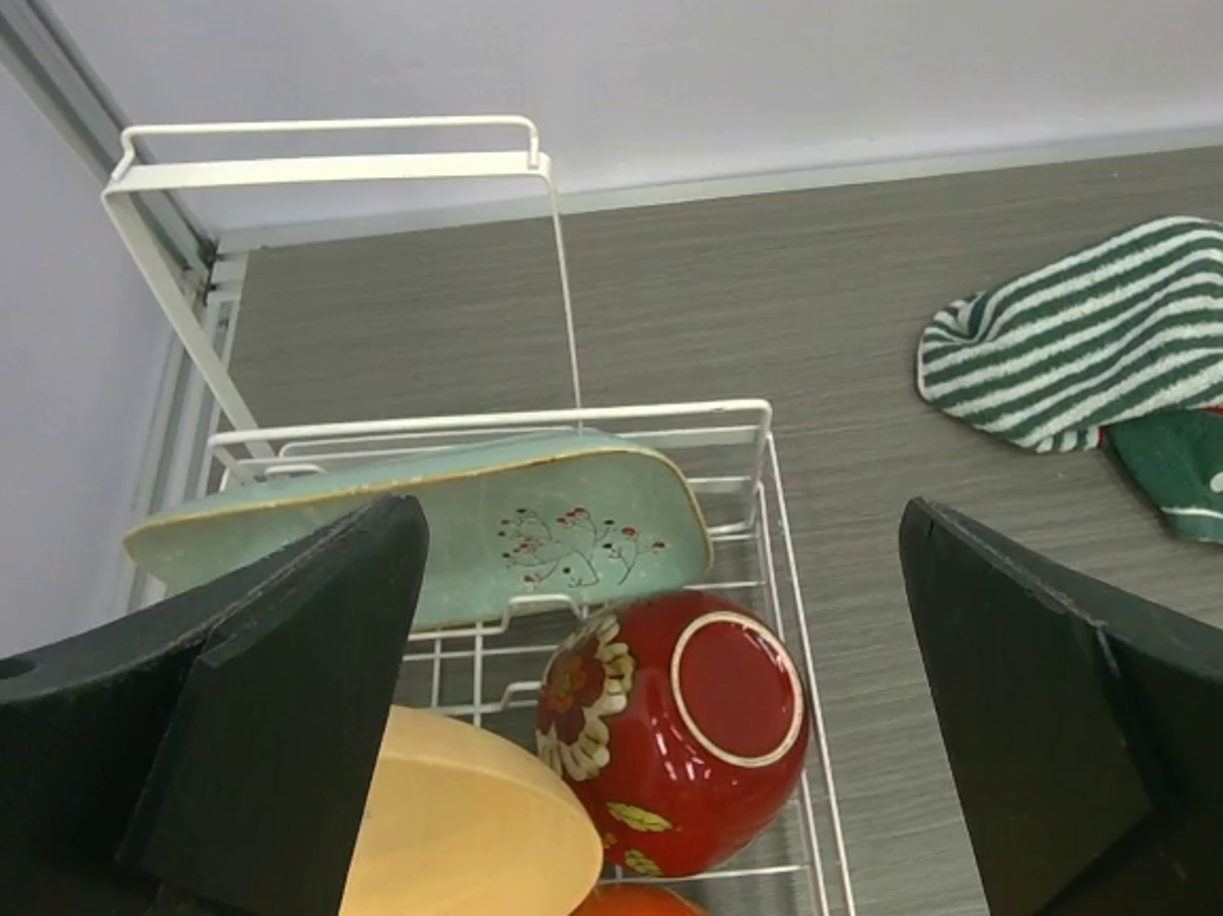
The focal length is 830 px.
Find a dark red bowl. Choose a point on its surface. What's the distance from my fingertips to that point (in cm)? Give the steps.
Where the fingertips would meet: pixel (660, 514), depth ≈ 14.9 cm
Dark red bowl: pixel (673, 709), depth ≈ 30.0 cm
Forward = object depth - fingertip depth = 30.0 - 14.9 = 15.1 cm
Right of the fingertips ≈ 0.1 cm
Down from the fingertips ≈ 8.9 cm
Total distance = √(forward² + right² + down²) = √(15.1² + 0.1² + 8.9²) = 17.5 cm
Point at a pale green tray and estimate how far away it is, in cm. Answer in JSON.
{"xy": [585, 515], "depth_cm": 35.3}
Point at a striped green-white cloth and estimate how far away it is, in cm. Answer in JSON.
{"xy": [1188, 312], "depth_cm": 47.5}
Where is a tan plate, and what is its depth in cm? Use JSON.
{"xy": [472, 830], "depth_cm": 27.4}
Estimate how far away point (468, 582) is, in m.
0.386
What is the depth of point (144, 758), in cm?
7.0
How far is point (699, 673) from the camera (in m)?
0.310
